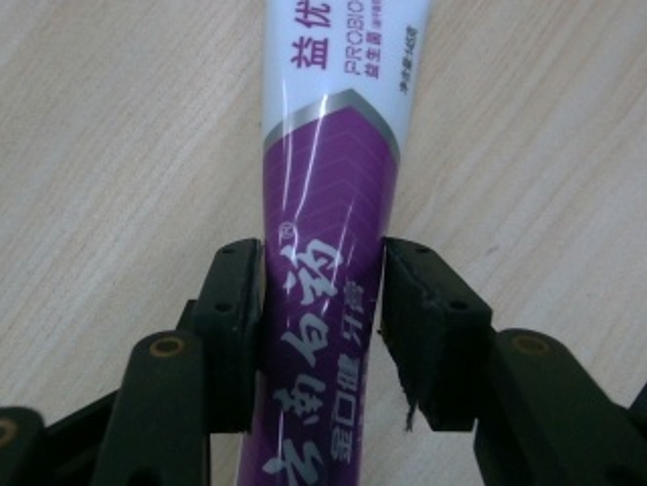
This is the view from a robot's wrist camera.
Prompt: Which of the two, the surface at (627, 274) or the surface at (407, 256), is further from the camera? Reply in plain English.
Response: Of the surface at (627, 274) and the surface at (407, 256), the one farther from the camera is the surface at (627, 274).

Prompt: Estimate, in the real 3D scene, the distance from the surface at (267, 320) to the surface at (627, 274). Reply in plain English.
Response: The distance of the surface at (267, 320) from the surface at (627, 274) is about 0.110 meters.

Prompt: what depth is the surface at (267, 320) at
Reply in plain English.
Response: From the lens, the surface at (267, 320) is about 0.083 meters away.

